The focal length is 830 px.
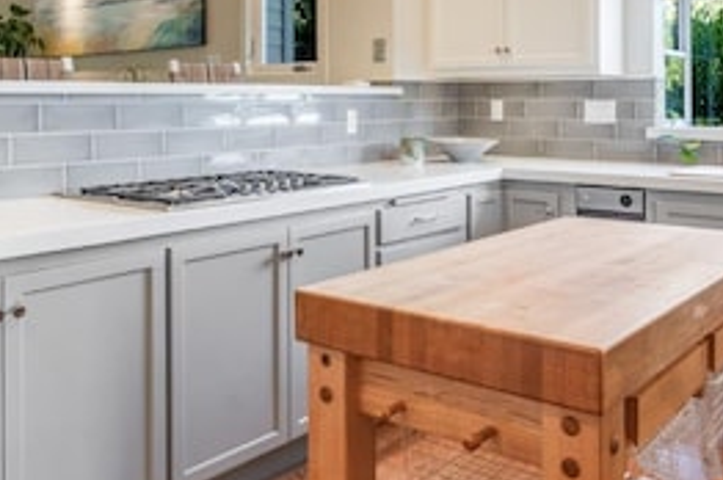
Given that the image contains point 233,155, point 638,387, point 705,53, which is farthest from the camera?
point 705,53

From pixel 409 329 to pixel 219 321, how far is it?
1.19 metres

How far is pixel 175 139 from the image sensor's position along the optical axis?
3.02 m

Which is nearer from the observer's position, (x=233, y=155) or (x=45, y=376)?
(x=45, y=376)

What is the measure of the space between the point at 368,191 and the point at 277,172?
0.50 meters

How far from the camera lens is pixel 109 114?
280 cm

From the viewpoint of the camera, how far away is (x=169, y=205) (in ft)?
7.64

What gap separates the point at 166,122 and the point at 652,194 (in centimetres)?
187

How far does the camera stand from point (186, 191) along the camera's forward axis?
2.56 m

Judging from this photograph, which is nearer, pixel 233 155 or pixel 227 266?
pixel 227 266

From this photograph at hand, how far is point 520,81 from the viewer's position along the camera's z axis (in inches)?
160

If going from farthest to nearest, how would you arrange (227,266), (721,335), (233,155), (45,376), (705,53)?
(705,53) → (233,155) → (227,266) → (45,376) → (721,335)

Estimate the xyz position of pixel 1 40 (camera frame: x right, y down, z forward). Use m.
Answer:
(-2.91, -1.62, 6.52)

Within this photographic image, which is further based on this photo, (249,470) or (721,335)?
(249,470)

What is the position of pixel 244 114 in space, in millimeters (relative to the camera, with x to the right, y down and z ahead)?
(-472, -510, 3299)

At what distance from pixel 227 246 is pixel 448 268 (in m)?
0.96

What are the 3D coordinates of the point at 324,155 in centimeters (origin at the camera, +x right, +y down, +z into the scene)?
(-17, -39, 371)

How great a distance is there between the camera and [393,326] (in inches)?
54.9

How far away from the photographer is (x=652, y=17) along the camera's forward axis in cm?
380

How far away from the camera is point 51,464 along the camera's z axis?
82.2 inches

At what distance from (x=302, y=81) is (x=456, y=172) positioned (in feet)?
4.78

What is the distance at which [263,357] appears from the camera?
2.62m

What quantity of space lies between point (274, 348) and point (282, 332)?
0.06 meters
